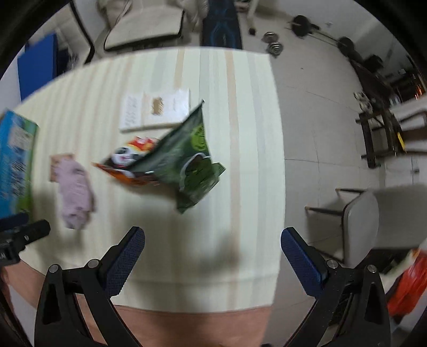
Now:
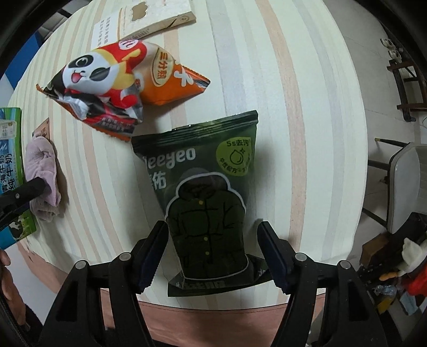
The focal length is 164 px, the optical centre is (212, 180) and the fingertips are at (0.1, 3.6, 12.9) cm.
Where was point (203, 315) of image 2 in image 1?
[172, 318]
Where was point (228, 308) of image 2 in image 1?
[193, 312]
